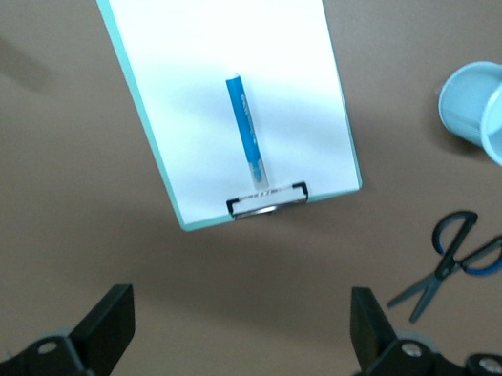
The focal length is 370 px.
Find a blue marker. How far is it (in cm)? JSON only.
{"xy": [235, 84], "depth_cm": 38.7}
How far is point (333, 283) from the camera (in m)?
0.464
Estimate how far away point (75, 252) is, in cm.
46.5
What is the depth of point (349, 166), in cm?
41.8
